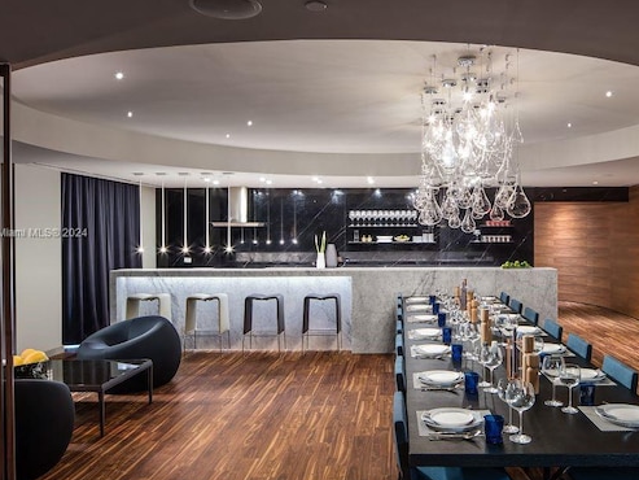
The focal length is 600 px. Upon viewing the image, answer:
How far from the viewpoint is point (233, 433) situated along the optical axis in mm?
4822

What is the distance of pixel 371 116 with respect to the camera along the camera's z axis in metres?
6.44

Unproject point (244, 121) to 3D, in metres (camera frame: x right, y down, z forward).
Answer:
(-0.84, -1.33, 6.75)

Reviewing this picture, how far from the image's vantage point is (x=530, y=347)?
2858 mm

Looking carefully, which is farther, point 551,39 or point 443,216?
point 443,216

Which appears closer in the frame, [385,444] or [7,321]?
[7,321]

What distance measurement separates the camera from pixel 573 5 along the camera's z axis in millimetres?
2321

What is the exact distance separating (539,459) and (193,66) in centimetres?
360

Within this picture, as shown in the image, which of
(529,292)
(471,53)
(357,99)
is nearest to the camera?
(471,53)

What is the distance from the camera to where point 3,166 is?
316 cm

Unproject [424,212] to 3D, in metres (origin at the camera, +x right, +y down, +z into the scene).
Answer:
(1.20, -0.32, 6.83)

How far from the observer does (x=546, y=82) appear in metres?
4.93

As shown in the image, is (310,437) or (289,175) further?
(289,175)

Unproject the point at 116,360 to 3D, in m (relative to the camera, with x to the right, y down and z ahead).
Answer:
(-1.98, 1.17, 5.93)

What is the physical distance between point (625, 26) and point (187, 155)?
6493 mm

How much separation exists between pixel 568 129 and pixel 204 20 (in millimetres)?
5823

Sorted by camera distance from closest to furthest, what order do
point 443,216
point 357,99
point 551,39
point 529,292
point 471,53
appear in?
point 551,39, point 471,53, point 357,99, point 443,216, point 529,292

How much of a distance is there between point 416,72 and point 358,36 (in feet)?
6.74

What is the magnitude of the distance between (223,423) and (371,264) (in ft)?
21.7

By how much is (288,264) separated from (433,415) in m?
8.62

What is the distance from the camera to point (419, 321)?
5.45 meters

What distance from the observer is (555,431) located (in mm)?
2578

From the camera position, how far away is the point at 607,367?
11.9 ft
